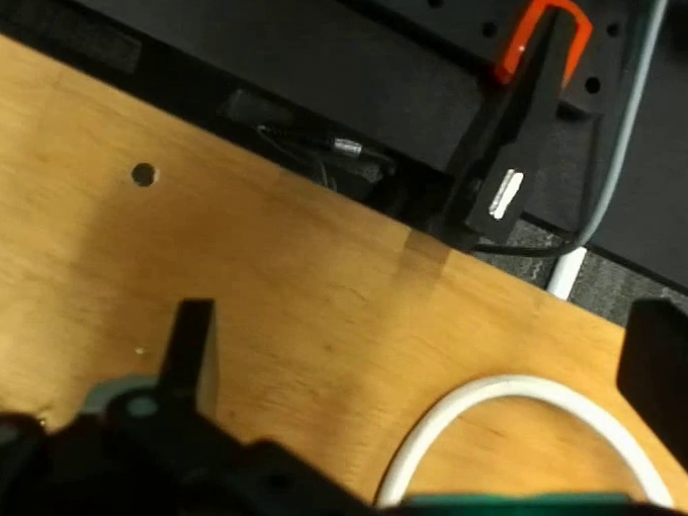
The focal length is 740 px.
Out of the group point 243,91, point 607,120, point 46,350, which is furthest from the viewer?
point 607,120

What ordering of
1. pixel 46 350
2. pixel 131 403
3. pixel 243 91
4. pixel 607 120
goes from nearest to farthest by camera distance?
1. pixel 131 403
2. pixel 46 350
3. pixel 243 91
4. pixel 607 120

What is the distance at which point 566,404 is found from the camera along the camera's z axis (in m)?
0.32

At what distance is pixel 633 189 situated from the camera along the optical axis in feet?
1.11

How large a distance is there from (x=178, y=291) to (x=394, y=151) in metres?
0.10

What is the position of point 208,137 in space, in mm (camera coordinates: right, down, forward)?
(-53, -47, 288)

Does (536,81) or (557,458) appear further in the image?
(557,458)

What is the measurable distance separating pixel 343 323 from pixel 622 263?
134 millimetres

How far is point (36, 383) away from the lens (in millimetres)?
270

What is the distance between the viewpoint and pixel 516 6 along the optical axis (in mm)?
310

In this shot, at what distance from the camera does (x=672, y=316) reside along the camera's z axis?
158 millimetres

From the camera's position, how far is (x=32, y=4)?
0.901 feet

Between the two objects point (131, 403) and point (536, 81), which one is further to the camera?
point (536, 81)

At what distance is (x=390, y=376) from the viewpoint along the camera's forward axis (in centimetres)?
31.0

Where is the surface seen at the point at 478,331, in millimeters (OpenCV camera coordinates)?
(57, 32, 322)

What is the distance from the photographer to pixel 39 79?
0.27 metres

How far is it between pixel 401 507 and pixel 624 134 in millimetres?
264

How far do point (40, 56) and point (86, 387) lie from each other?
124mm

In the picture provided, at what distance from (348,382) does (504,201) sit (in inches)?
3.83

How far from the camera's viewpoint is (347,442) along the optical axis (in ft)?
1.00

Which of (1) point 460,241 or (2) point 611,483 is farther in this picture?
(2) point 611,483

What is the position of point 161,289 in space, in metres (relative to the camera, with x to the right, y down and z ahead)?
(-0.071, 0.012, 0.283)

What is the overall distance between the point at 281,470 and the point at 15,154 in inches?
8.66
